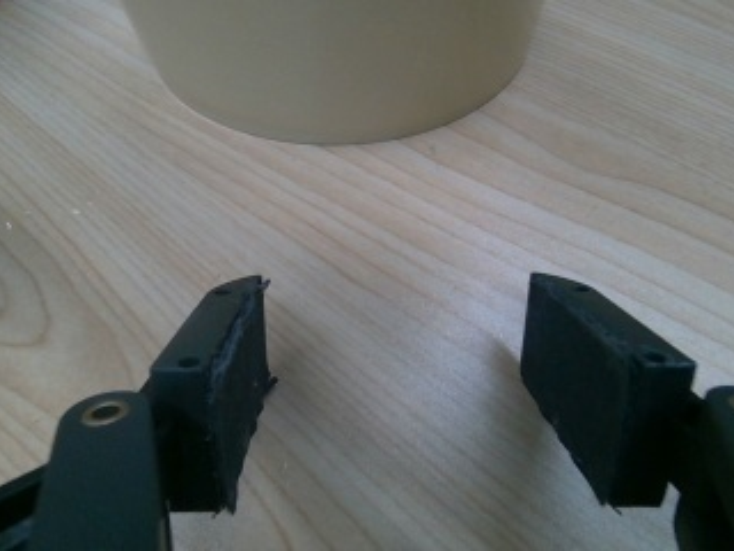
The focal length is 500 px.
Operator: From this vantage point, how far off is the spot at pixel (12,306) in cm? Round it.
Robot: 12 cm
Operator: Is the distance from the camera to the spot at pixel (108,70) greater than the distance to the spot at pixel (496,432)? (Y/N)
Robot: Y
Operator: please estimate depth for the spot at pixel (563,510)
[cm] Round it.
Robot: 9 cm
Operator: From where this photo was taken, how far away is the spot at pixel (12,258) in cm? Round it.
Robot: 12 cm
Operator: distance the spot at pixel (235,262) and the spot at pixel (492,384)
[cm] Round it.
Robot: 7 cm
Operator: Can you tell how far the spot at pixel (492,384) is from the camera in cm? Round it.
Robot: 11 cm
Operator: What distance is the spot at pixel (235,262) from the camera at in cm? Round it.
Robot: 12 cm
